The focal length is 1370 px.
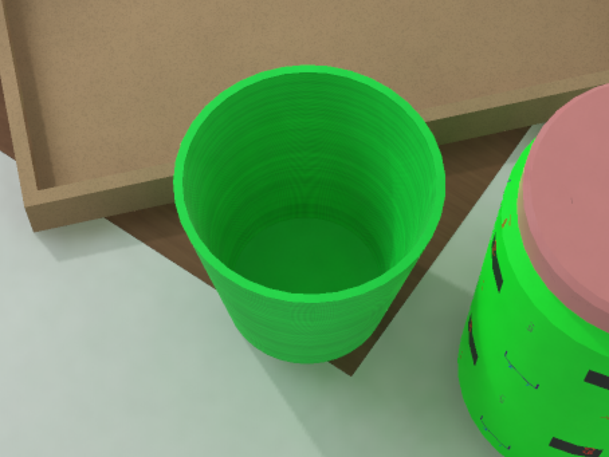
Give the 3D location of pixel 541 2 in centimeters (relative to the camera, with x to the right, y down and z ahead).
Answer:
(10.2, -9.8, 59.1)

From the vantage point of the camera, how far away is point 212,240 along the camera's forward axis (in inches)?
19.49

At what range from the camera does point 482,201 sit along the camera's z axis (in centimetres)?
54.9

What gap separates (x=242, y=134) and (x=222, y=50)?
0.329 ft

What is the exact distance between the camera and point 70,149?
0.55 metres

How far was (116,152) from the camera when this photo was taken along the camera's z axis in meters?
0.55

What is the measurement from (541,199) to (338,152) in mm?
131

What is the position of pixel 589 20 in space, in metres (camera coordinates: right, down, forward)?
(0.122, -0.089, 0.586)

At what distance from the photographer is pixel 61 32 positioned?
0.58m

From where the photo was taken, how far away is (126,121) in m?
0.56

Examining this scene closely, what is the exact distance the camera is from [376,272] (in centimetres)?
53.0

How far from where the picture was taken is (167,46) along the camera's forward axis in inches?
22.75
